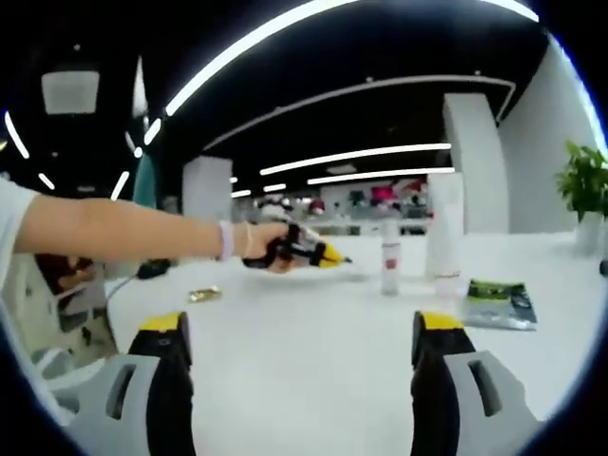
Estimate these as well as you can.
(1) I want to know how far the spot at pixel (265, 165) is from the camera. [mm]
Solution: The camera is 4971 mm from the spot at pixel (265, 165).
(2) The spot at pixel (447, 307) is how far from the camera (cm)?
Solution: Roughly 21.3 cm.
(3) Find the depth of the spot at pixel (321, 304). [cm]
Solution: About 29.2 cm.
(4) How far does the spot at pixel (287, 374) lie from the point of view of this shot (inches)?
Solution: Somewhere near 5.5 in.
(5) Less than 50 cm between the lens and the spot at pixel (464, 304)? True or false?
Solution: True.
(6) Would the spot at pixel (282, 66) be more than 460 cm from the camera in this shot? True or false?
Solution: False.
